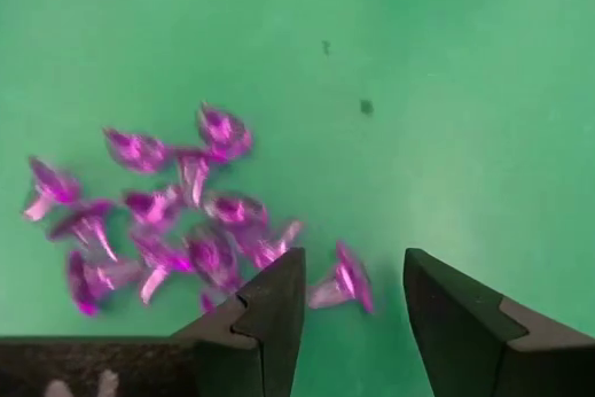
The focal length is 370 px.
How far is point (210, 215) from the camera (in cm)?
13.4
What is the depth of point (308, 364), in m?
0.120
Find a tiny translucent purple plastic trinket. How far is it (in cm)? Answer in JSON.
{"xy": [56, 185], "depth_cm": 13.8}
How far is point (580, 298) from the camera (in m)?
0.119
